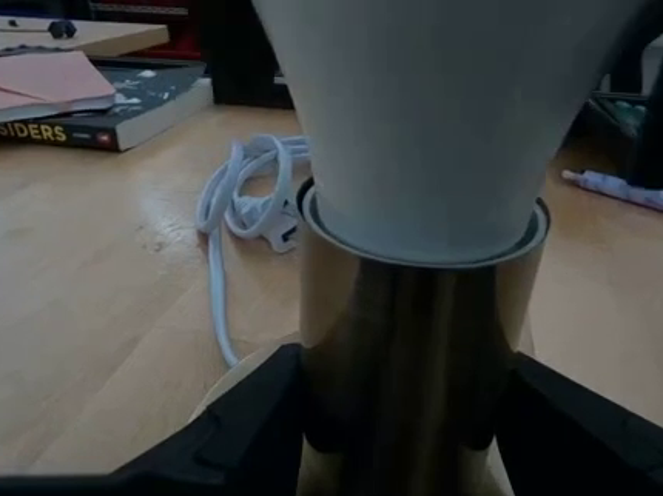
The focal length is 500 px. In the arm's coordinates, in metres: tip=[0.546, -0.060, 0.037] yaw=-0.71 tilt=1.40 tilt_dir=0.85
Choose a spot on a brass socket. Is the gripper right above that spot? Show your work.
Brass socket: at (413, 384)
Spot straight below the gripper: (383, 470)
Gap right in the image: about -0.002 m
Gap up in the image: about -0.024 m (measured parallel to the ground, though from here the point appears above the landing spot)
Image right, in the arm's axes = (cos(yaw), sin(yaw)) = (cos(-0.71), sin(-0.71)) = (0.758, -0.652)
Image up, in the arm's axes = (-sin(yaw), cos(yaw)) = (0.652, 0.758)
Move = gap right * image right + gap up * image up = -0.002 * (0.758, -0.652) + (-0.024) * (0.652, 0.758) = (-0.017, -0.017) m
Goal = tip + move = (0.546, -0.060) + (-0.017, -0.017) = (0.529, -0.077) m
Distance to move = sqrt((-0.017)^2 + (-0.017)^2) = 0.024 m
Lined up (within 0.02 m)? 0.024 >= 0.02, so no
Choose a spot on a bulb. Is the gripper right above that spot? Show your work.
Bulb: at (424, 107)
Spot straight below the gripper: (383, 470)
Gap right in the image: about -0.005 m (measured parallel to the ground, though from here the point appears right of the landing spot)
Gap up in the image: about -0.024 m (measured parallel to the ground, though from here the point appears above the landing spot)
Image right, in the arm's axes = (cos(yaw), sin(yaw)) = (cos(-0.71), sin(-0.71)) = (0.758, -0.652)
Image up, in the arm's axes = (-sin(yaw), cos(yaw)) = (0.652, 0.758)
Move = gap right * image right + gap up * image up = -0.005 * (0.758, -0.652) + (-0.024) * (0.652, 0.758) = (-0.019, -0.015) m
Goal = tip + move = (0.546, -0.060) + (-0.019, -0.015) = (0.527, -0.075) m
Distance to move = sqrt((-0.019)^2 + (-0.015)^2) = 0.024 m
Lined up (within 0.02 m)? 0.024 >= 0.02, so no
